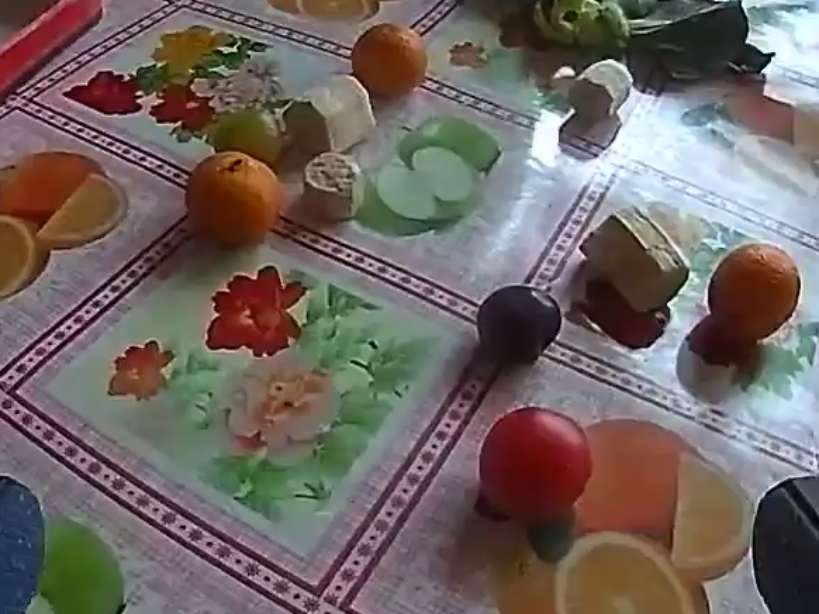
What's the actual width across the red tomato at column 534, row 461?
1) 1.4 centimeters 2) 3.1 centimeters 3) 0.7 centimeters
2
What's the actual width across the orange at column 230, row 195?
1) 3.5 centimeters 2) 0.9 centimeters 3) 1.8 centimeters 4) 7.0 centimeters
1
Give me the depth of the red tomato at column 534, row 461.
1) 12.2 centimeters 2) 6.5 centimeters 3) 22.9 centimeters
3
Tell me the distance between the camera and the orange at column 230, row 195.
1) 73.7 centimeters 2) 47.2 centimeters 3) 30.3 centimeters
3
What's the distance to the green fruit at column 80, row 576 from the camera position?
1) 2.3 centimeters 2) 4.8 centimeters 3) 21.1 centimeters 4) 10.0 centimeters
3
